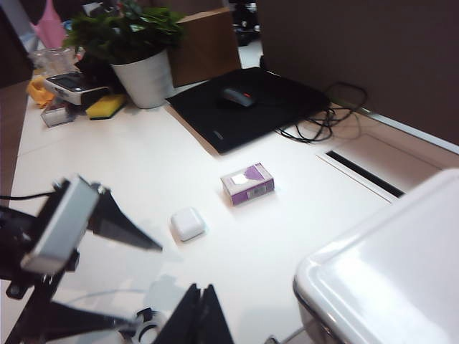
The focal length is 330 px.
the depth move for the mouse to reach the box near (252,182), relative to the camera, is closer
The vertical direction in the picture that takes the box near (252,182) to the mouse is up.
